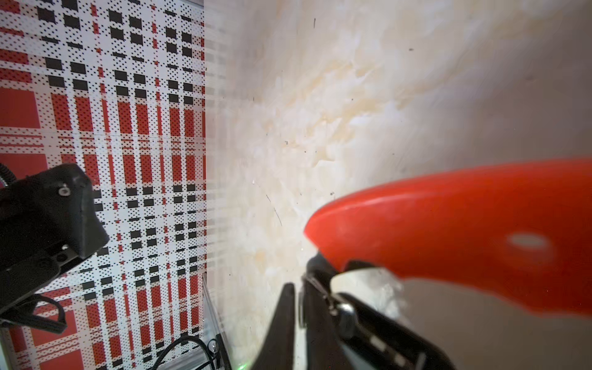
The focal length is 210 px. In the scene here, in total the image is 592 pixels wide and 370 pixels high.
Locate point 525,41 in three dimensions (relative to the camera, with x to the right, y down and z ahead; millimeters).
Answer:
(79, -46, 73)

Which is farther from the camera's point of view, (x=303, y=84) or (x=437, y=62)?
(x=303, y=84)

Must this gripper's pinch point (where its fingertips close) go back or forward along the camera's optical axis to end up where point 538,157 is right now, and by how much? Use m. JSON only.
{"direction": "back", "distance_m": 0.023}

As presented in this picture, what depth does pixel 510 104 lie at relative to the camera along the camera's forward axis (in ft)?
0.252

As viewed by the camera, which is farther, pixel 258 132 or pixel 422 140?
pixel 258 132

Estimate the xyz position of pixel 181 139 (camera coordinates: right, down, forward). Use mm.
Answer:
(-325, -106, 568)

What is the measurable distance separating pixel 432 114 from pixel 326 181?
0.082m

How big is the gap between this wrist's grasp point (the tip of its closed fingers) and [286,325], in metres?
0.024

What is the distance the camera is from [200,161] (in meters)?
0.608

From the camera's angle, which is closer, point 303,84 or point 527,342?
point 527,342

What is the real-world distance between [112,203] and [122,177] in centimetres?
6.6

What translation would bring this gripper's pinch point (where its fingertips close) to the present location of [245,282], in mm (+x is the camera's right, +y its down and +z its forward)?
(-87, 105, 244)

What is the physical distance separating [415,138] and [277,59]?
169mm

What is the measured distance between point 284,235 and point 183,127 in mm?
493

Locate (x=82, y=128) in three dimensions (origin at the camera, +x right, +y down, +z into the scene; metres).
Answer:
(-0.479, -0.109, 0.458)

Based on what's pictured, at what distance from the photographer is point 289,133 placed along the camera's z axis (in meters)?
0.202

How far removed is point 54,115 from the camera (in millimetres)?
430

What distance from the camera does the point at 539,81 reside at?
0.232ft

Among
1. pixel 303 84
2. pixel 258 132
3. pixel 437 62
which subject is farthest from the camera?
pixel 258 132

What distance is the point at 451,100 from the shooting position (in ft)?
0.301

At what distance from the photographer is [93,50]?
0.441 metres

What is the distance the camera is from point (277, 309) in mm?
79

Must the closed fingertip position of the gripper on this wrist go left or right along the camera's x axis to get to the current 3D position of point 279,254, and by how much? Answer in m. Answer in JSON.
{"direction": "left", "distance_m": 0.021}

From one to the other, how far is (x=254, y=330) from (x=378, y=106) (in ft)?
1.105

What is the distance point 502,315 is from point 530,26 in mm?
100

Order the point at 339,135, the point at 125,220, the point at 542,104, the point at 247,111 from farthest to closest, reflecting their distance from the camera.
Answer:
the point at 125,220
the point at 247,111
the point at 339,135
the point at 542,104

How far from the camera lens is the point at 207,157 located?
523mm
